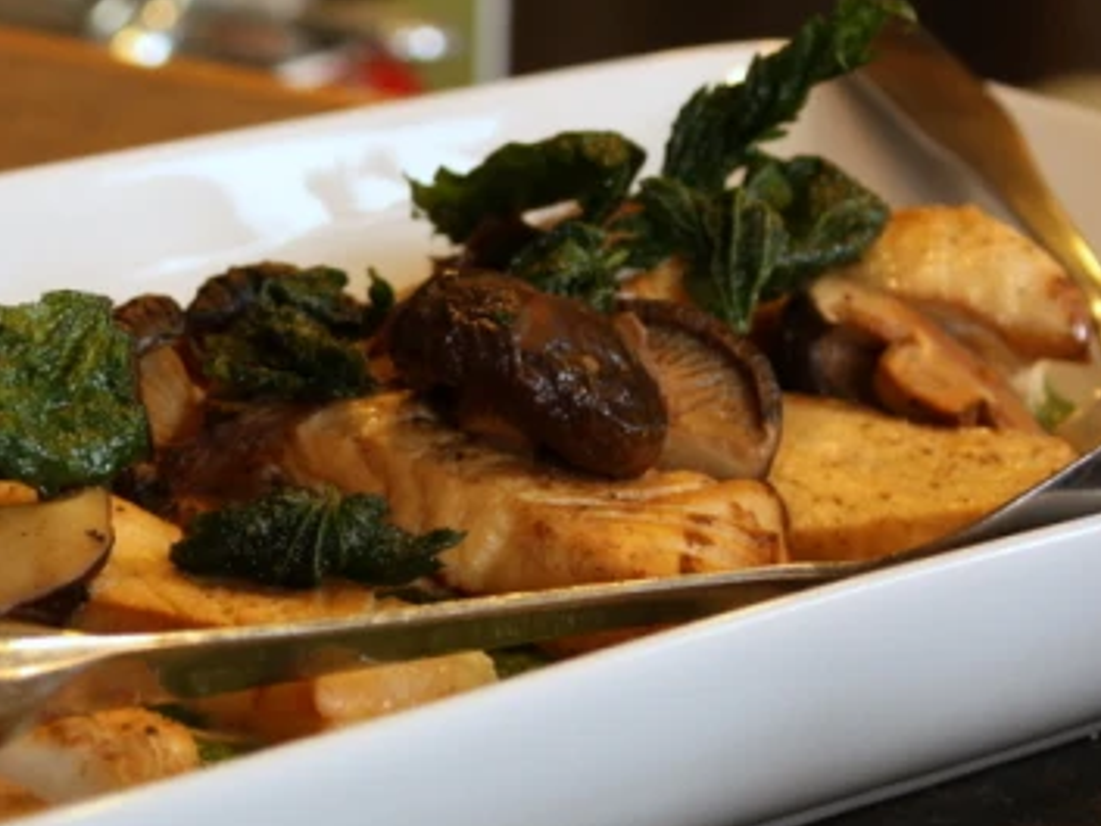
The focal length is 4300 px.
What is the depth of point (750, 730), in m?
0.510
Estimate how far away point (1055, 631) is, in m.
0.532
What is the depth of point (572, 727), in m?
0.492
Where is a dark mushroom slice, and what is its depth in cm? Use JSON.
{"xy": [531, 369], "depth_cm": 58.7}
